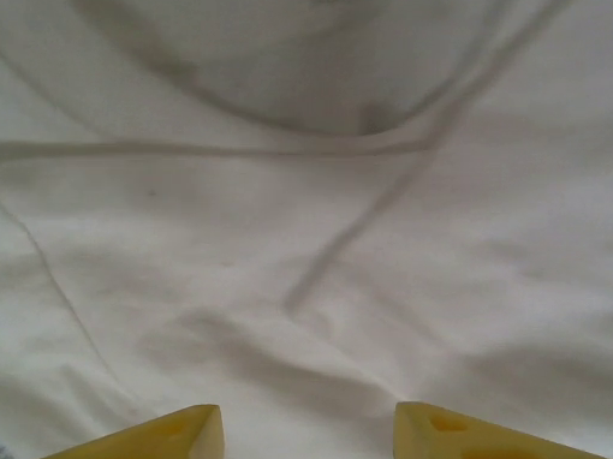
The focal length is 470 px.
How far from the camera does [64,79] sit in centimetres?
13.0

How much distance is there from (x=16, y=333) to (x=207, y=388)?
0.06m

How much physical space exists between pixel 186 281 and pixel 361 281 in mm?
54

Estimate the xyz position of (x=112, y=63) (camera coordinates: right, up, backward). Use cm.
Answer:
(-5.4, 4.6, -13.1)

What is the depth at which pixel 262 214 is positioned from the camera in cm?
14.2

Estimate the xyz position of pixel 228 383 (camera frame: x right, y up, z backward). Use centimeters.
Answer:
(-2.5, -4.9, -14.7)

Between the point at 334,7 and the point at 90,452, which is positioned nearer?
the point at 90,452

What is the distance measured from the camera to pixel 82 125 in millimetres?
132

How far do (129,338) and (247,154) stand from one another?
0.07m

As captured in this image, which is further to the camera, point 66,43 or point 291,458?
point 291,458

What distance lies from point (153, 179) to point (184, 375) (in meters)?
0.06

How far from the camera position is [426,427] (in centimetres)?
7.6

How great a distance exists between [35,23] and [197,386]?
4.49 inches

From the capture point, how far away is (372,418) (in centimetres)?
15.5

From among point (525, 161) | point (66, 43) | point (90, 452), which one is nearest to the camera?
point (90, 452)

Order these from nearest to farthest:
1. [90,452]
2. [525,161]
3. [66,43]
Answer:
[90,452]
[66,43]
[525,161]

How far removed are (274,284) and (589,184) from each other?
0.356ft

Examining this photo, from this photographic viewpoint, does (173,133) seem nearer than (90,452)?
No

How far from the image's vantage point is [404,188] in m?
0.15

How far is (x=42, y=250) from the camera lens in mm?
134

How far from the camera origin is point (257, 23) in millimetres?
135

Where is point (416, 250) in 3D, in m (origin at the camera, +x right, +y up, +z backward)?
(0.035, -0.007, -0.150)

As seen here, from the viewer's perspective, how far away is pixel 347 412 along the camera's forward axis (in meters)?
0.15
